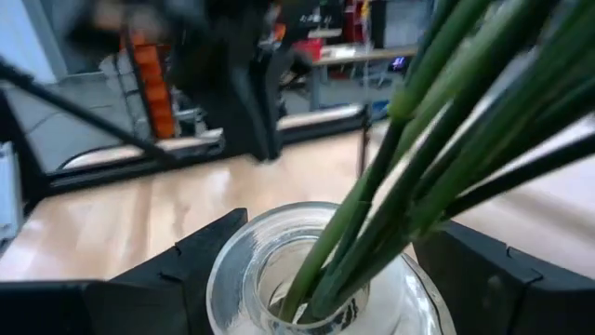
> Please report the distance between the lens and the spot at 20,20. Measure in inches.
Approximately 137.9 inches
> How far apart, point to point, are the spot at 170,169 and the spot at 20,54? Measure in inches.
Approximately 179.1 inches
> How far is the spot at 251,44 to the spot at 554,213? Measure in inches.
Approximately 17.9 inches
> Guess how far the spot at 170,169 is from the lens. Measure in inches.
Approximately 23.2 inches
